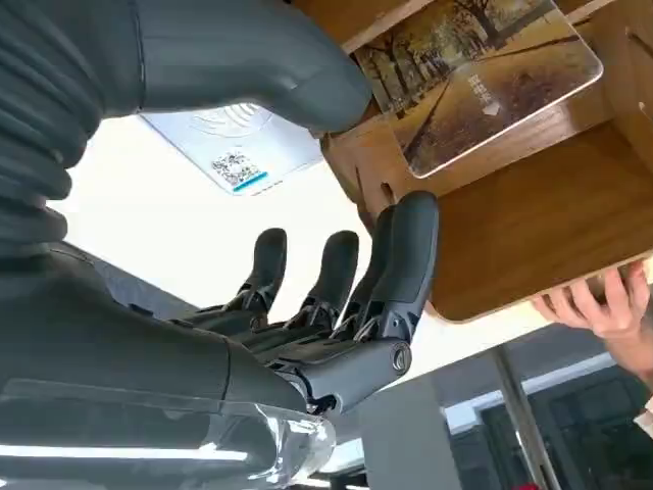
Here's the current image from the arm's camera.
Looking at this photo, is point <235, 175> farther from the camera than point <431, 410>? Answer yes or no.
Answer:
No.
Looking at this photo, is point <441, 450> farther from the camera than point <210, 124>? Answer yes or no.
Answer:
Yes.
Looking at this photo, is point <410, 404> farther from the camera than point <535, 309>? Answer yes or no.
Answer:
Yes.
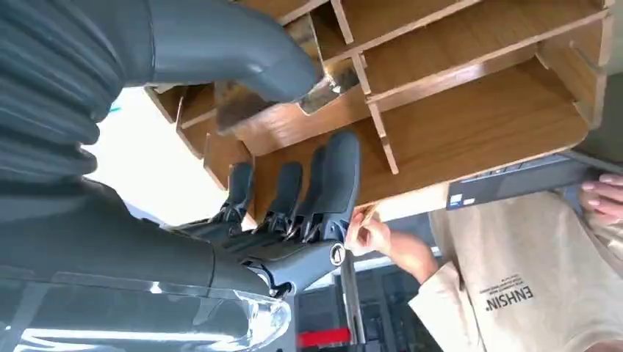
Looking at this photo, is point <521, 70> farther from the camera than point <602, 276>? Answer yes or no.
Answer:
No.
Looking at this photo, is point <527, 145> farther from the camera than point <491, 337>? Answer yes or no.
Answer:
No.
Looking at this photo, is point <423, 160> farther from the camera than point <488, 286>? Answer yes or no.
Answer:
No.
